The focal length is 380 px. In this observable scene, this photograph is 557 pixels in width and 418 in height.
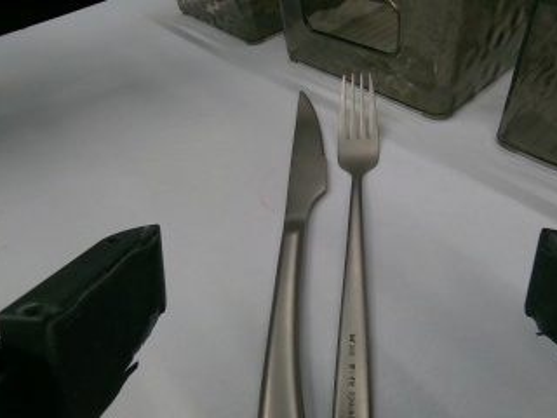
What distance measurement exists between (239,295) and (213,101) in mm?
167

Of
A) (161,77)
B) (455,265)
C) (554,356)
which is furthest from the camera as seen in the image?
(161,77)

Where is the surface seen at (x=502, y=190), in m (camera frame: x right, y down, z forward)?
(0.109, -0.009, 0.176)

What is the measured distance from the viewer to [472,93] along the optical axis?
224 mm

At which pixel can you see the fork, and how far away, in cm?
(355, 253), 16.7 cm

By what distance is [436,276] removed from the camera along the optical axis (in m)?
0.15

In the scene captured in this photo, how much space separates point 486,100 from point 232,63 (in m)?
0.20

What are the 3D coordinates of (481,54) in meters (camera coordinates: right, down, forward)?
(0.117, -0.089, 0.209)

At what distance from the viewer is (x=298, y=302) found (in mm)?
159

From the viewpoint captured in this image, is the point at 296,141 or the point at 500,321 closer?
the point at 500,321

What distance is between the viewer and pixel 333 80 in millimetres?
271

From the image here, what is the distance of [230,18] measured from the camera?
0.34m

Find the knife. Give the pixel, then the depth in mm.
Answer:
[295,242], 177 mm

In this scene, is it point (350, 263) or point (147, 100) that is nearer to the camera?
point (350, 263)

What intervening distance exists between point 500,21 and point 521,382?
0.622 feet

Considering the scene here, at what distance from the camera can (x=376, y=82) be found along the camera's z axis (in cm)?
24.2

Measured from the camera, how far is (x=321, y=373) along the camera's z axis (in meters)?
0.14

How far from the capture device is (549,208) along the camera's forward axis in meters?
0.16

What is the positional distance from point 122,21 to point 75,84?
0.14 metres
